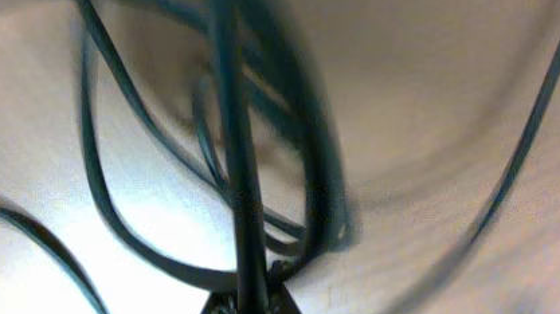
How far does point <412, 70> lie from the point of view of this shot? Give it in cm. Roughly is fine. approximately 19 cm
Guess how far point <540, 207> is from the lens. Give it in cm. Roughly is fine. approximately 21 cm
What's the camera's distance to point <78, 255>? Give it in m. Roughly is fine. approximately 0.17 m
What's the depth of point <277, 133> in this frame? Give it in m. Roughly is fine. approximately 0.18 m
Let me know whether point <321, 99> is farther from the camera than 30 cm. no
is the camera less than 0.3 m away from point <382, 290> yes
